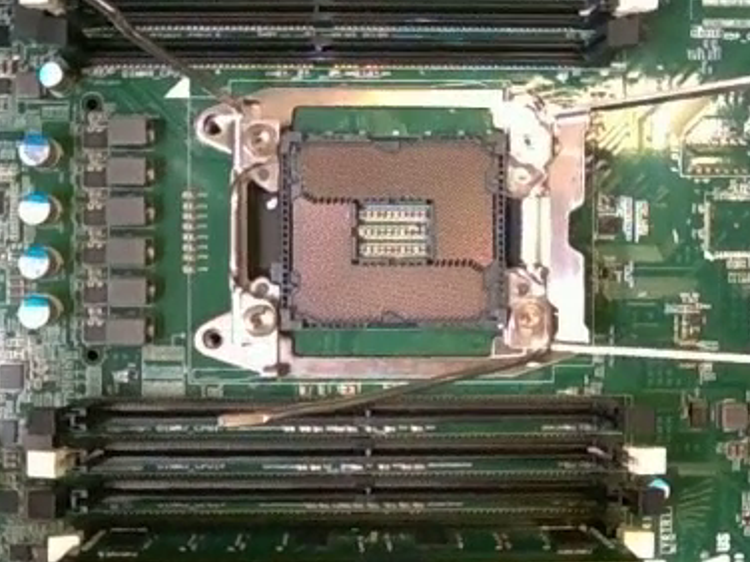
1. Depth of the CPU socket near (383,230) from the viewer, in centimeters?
20.7
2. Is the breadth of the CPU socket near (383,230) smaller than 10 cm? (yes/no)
Yes.
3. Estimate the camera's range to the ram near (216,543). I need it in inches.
7.6
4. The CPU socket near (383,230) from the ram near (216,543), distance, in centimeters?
9.0
